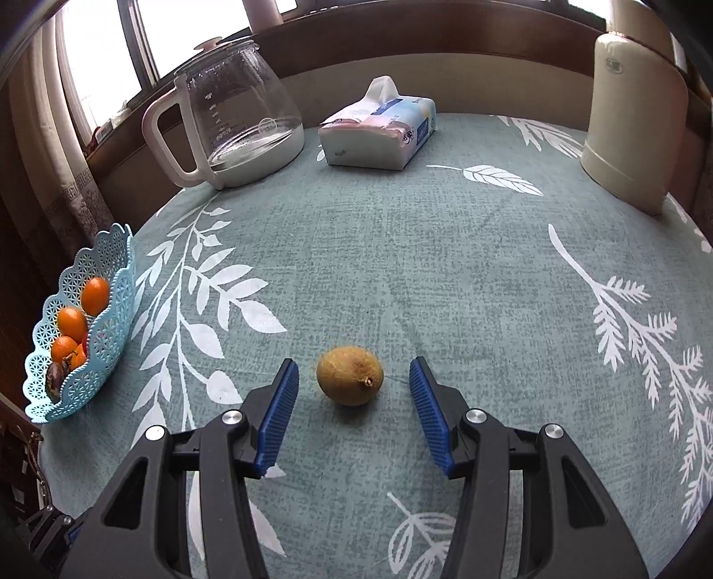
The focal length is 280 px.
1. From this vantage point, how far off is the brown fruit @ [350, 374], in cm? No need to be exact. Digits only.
11
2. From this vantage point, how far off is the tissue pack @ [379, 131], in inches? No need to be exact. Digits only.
9
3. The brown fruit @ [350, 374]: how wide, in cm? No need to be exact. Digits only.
3
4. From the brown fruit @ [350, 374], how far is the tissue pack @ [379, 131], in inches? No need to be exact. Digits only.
9
